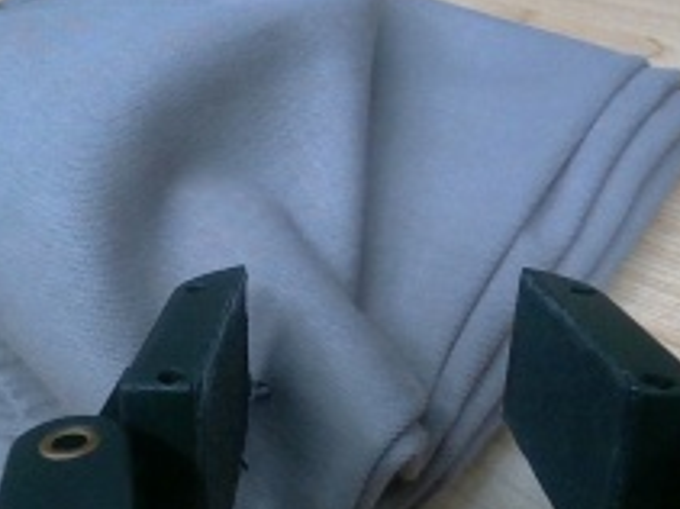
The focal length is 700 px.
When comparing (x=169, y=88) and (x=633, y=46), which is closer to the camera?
(x=169, y=88)

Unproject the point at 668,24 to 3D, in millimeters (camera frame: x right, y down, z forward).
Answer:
(99, -69, 219)

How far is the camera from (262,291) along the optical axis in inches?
4.75

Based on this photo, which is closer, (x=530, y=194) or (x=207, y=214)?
(x=207, y=214)

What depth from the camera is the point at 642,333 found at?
83mm

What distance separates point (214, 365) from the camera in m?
0.077

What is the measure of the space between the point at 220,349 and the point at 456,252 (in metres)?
0.080

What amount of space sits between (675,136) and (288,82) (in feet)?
0.305

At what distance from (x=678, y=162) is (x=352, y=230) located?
0.286 feet

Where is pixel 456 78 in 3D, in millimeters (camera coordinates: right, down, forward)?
(30, -46, 190)

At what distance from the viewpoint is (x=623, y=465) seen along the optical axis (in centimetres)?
7.3

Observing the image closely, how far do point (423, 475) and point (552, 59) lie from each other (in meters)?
0.117

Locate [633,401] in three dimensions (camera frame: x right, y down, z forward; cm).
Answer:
(3.0, 1.5, 7.1)

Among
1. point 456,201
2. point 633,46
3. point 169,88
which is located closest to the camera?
point 169,88

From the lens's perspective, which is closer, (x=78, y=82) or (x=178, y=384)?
(x=178, y=384)

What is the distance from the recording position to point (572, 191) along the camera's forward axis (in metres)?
0.159

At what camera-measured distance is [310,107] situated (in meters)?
0.153

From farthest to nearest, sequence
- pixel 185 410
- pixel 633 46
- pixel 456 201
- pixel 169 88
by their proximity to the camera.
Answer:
pixel 633 46 → pixel 456 201 → pixel 169 88 → pixel 185 410

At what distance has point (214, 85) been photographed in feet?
0.463

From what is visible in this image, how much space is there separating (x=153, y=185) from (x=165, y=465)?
70mm

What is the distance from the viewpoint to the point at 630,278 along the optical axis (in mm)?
165

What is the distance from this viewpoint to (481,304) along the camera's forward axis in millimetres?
140

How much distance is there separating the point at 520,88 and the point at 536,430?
0.112m
